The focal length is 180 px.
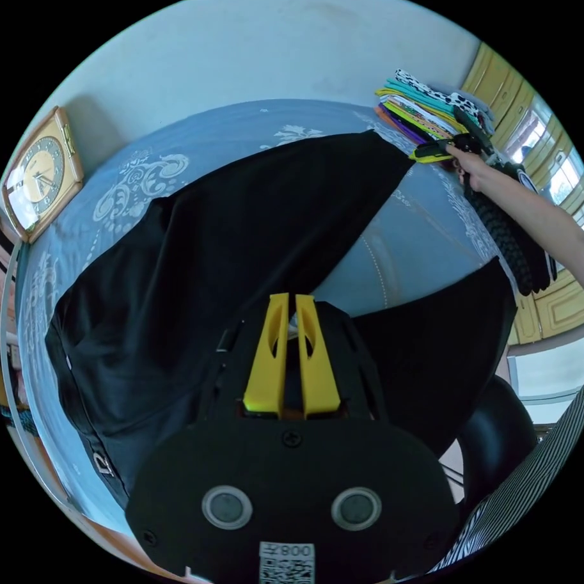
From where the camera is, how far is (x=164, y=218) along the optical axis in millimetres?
251

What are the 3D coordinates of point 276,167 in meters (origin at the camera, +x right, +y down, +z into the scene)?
(-0.032, -0.249, 0.312)

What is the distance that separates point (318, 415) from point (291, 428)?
16 millimetres

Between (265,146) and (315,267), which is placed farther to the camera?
(265,146)

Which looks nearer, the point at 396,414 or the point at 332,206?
the point at 396,414

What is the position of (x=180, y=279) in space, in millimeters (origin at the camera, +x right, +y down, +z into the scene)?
(-155, -19, 222)

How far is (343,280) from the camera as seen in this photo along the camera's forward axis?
253 mm

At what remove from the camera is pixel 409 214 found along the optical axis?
0.320 metres

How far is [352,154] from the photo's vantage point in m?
0.364

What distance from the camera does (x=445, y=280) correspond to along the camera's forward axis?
10.89 inches

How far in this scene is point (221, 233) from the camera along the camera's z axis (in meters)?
0.248

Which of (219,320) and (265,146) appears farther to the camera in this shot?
(265,146)

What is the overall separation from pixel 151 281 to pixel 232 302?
5.05 inches

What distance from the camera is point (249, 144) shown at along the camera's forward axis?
1.150 feet

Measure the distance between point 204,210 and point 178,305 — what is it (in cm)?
16.1

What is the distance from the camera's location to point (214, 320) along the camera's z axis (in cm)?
21.0

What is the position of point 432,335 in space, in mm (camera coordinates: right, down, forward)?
(227, 67, 232)

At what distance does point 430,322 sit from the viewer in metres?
0.239

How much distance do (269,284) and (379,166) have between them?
0.420 metres

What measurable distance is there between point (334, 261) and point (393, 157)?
0.448 metres

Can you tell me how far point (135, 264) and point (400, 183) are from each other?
1.885 feet
